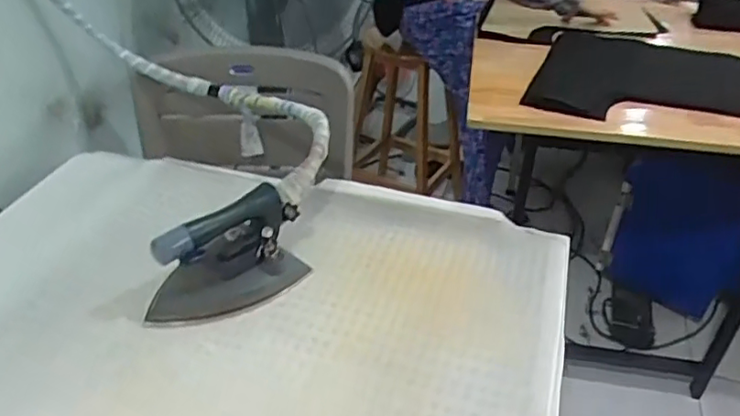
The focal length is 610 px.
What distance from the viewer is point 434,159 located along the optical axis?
237.7 cm

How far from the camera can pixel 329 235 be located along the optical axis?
0.840 meters

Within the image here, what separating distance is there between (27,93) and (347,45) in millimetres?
1621

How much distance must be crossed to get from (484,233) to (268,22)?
29.29 inches

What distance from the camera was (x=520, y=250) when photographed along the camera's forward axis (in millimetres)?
838

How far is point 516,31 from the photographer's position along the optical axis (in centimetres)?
160.3

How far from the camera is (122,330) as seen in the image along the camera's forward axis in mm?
696

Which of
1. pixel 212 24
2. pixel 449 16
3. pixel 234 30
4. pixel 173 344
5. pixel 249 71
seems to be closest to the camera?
pixel 173 344

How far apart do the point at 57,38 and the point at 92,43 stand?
0.060m

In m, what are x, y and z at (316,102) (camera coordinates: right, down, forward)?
(-0.104, -0.205, 1.181)

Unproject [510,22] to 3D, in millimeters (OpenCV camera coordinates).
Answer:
(366, -482, 1582)

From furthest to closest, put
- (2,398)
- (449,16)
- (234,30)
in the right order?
1. (449,16)
2. (234,30)
3. (2,398)

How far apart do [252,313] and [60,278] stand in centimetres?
24.2

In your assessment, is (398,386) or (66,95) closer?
(398,386)

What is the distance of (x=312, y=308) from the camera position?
2.443 feet

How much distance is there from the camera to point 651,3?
1.730m

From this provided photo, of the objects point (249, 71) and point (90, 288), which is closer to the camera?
point (90, 288)

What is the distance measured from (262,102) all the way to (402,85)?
6.301 feet

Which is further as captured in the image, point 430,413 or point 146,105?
point 146,105

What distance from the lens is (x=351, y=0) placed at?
81.29 inches

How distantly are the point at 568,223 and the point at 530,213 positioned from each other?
0.167m

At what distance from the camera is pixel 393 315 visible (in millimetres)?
729

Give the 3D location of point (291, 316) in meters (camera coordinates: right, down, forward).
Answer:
(-0.095, 0.132, 0.739)
